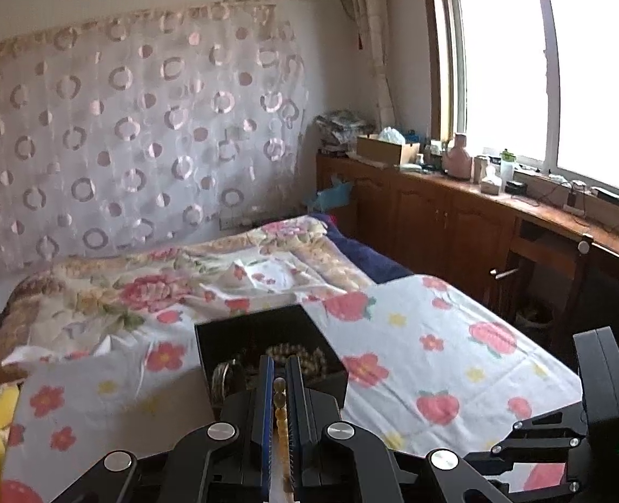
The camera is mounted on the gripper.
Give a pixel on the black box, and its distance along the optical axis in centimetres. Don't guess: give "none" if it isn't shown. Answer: (274, 335), 39 cm
